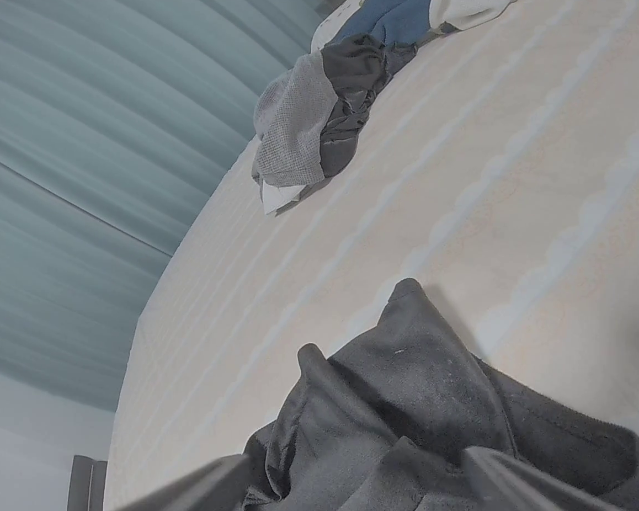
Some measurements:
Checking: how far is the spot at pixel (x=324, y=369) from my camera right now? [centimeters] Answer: 15.8 centimeters.
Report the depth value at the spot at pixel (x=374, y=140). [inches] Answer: 12.9 inches.
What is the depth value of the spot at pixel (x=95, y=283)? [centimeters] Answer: 151.9 centimeters.
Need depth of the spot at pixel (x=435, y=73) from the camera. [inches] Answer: 12.4 inches.
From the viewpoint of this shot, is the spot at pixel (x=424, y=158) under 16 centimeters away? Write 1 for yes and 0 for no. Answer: 0
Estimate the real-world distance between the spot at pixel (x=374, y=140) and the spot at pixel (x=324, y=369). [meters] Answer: 0.269 meters.
